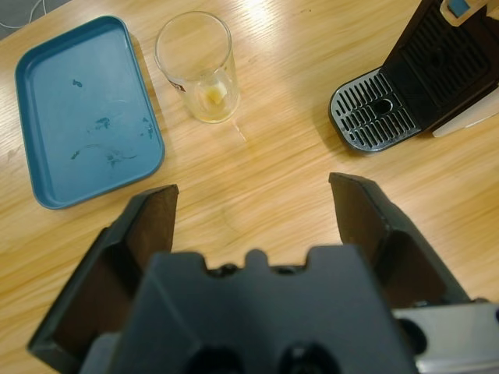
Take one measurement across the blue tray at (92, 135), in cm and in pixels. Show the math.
Actual size ≈ 16.7 cm
Edge pixels: (23, 131), (146, 91)
Size in pixels = √((146 - 23)² + (131 - 91)²) = 129 px
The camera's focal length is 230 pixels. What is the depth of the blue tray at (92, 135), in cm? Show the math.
Depth = focal length · actual size / size in pixels = 230 · 16.7 / 129 = 29.8 cm
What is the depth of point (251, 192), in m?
0.266
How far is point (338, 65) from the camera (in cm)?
27.9
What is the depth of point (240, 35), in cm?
29.4
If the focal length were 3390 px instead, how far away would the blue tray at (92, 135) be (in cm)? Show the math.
Depth = focal length · actual size / size in pixels = 3390 · 16.7 / 129 = 438.9 cm
